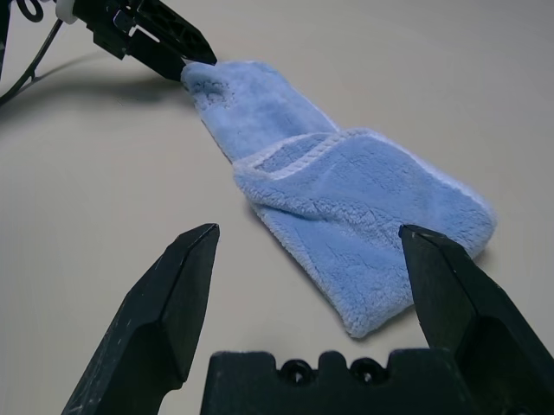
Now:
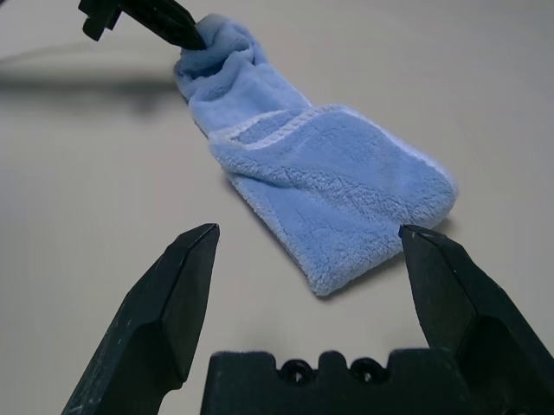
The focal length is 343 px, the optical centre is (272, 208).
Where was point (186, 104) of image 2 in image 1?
[205, 127]
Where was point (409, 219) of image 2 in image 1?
hidden
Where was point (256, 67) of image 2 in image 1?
[277, 86]
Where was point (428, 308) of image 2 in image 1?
on the gripper
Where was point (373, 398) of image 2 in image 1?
on the gripper
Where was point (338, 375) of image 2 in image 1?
on the gripper
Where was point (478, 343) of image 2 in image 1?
on the gripper
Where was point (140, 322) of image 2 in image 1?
on the gripper
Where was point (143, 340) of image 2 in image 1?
on the gripper
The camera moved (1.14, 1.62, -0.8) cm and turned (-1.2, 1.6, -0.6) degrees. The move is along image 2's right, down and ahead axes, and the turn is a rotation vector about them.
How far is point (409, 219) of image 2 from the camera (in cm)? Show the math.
Same point in image 1: hidden, so can't triangulate
Depth by eye ≈ 20.3 cm
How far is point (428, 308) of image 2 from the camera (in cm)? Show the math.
Same point in image 1: it moves with the camera, so can't triangulate
Depth by eye ≈ 9.7 cm
